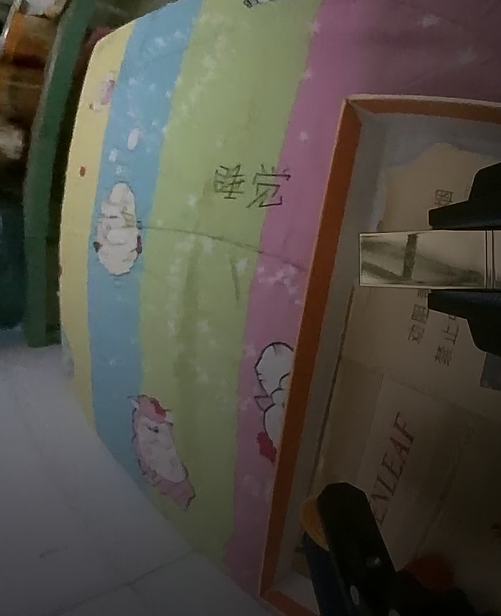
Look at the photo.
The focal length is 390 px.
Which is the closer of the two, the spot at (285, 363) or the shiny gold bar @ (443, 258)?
shiny gold bar @ (443, 258)

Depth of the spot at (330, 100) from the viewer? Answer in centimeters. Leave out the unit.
17.1

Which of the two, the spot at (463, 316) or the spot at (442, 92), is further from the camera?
spot at (442, 92)

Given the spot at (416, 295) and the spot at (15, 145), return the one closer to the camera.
spot at (416, 295)

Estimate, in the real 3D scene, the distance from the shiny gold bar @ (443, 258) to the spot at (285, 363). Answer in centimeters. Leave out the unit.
12.3

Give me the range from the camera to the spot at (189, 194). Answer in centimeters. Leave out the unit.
25.9

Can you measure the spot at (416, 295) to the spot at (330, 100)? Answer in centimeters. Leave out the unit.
10.4

